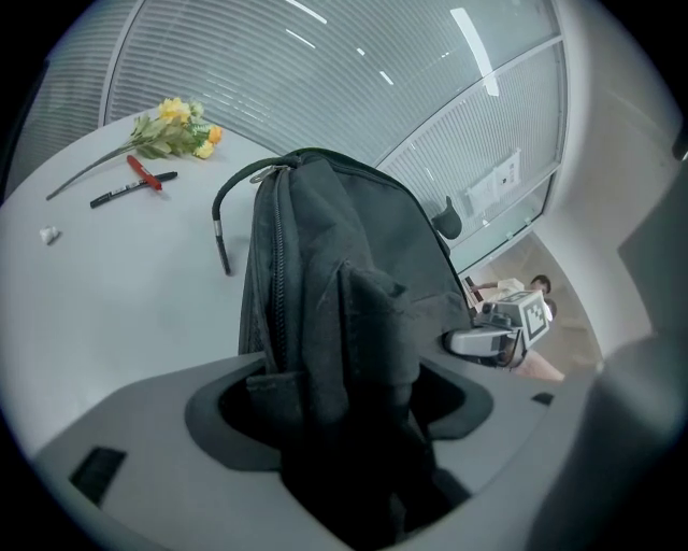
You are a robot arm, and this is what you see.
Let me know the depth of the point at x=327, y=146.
0.506 meters.
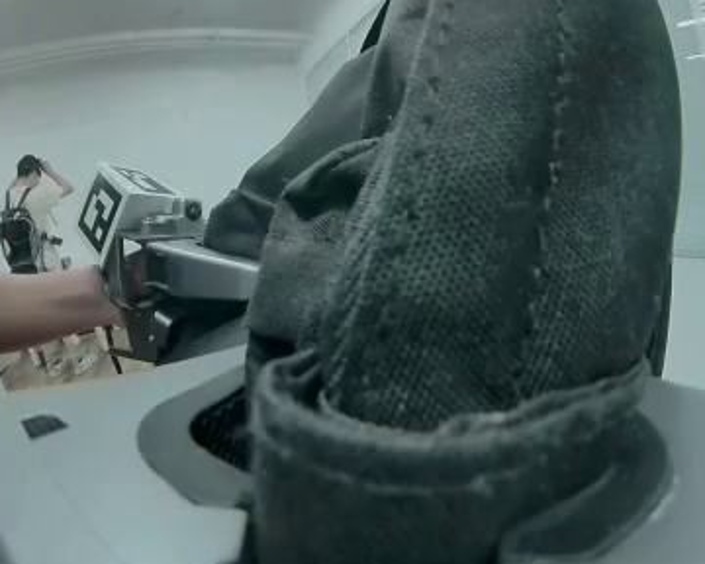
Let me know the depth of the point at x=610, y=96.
0.047 meters.
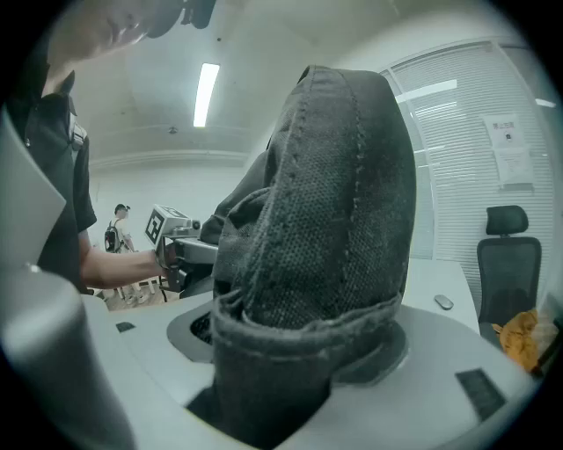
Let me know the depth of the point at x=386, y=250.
0.060 meters.
